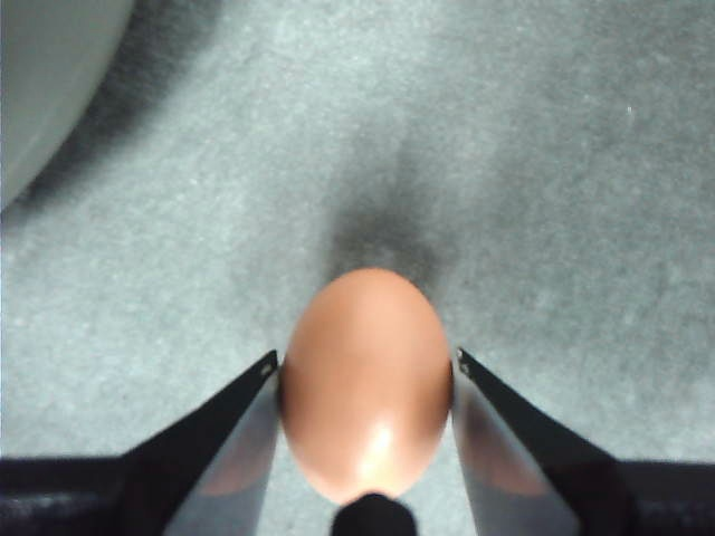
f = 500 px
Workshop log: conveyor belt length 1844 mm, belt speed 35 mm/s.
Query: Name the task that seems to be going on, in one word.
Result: Grasping
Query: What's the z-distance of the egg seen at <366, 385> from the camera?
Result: About 10.5 cm
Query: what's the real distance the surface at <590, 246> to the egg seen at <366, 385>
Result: About 7.9 cm
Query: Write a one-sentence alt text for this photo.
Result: A brown egg sits between the two fingers of a gripper above a grey surface, with part of a pale rounded object in the top left corner.
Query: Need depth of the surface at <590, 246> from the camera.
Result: About 14.2 cm
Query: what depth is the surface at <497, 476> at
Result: About 9.6 cm
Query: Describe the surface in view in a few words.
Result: Mottled grey, slightly rough surface
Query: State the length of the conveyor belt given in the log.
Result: 1844 mm
